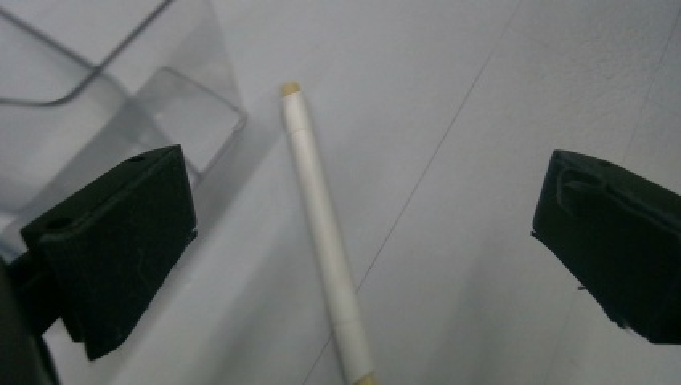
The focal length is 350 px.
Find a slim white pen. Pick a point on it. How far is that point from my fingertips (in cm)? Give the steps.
Where the fingertips would meet: pixel (356, 177), depth ≈ 10.8 cm
Slim white pen: pixel (322, 223), depth ≈ 16.6 cm
Ahead = object depth - fingertip depth = 16.6 - 10.8 = 5.8 cm
Right of the fingertips ≈ -1.4 cm
Down from the fingertips ≈ 1.9 cm
Straight-line distance = sqrt(ahead^2 + right^2 + down^2) = sqrt(5.8^2 + (-1.4)^2 + 1.9^2) = 6.3 cm
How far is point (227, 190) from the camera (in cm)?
17.0
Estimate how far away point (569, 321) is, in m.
0.162
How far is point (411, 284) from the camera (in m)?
0.162
